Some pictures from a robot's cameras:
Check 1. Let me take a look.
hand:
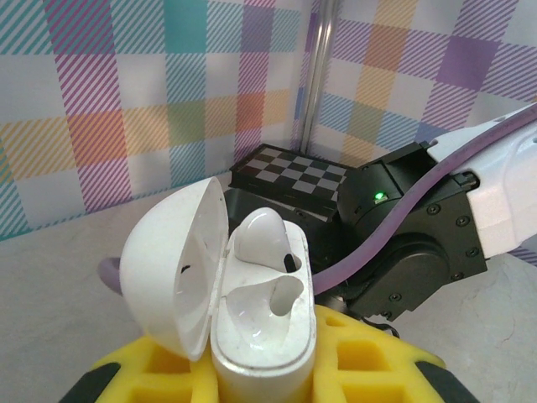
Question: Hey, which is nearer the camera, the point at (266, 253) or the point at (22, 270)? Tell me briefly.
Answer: The point at (266, 253) sits closer.

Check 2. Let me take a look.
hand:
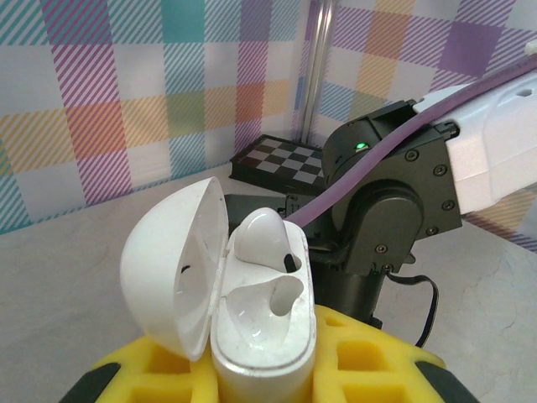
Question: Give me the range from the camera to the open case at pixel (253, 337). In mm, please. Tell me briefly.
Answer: 62 millimetres from the camera.

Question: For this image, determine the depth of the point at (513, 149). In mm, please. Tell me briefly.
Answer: 156 millimetres.

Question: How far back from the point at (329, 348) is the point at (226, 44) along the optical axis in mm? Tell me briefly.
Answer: I'd say 592 millimetres.

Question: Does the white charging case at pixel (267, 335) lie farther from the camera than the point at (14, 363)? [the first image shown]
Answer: no

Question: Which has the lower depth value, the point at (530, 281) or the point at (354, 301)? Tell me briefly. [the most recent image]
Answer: The point at (354, 301) is nearer.

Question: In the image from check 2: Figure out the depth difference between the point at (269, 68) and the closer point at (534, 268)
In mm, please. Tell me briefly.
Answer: It's 221 millimetres farther away.

